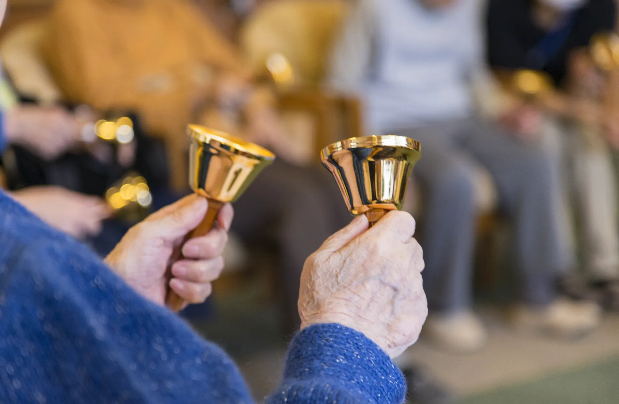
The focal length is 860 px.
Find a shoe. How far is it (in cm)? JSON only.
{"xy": [559, 318], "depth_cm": 222.4}
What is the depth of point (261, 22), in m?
2.440
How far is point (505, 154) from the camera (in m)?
2.231
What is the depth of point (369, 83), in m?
2.265
